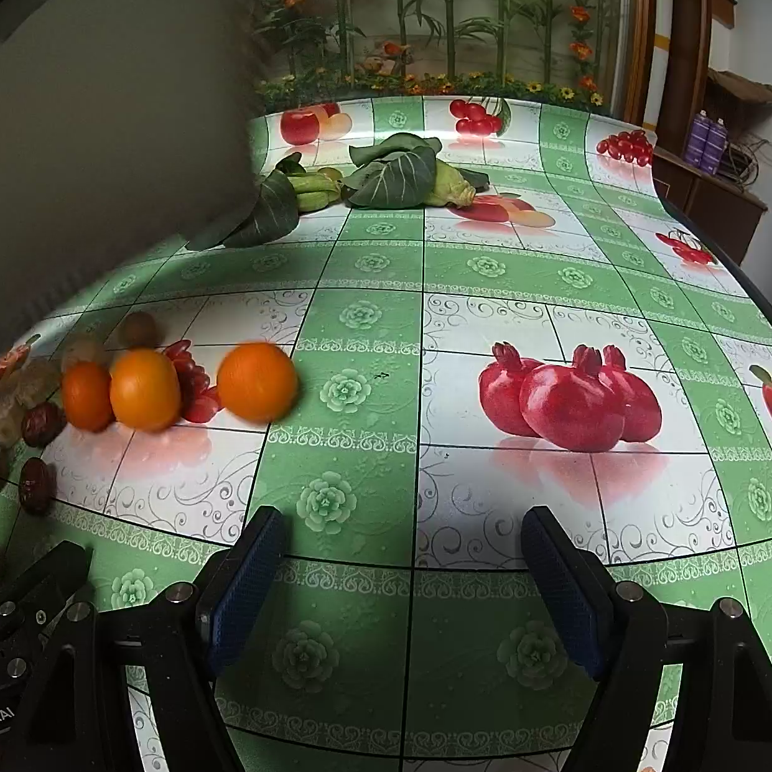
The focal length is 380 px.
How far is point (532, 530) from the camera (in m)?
0.106
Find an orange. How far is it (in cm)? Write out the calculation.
Location: (257, 376)
Endpoints: (257, 341), (257, 422)
Size in pixels = 422 - 341 = 81 px
Real size ≈ 3.0 cm
Depth = focal length · real size / size in pixels = 380 · 3.0 / 81 = 14.1 cm
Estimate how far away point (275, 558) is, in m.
0.106
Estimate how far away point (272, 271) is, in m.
0.218
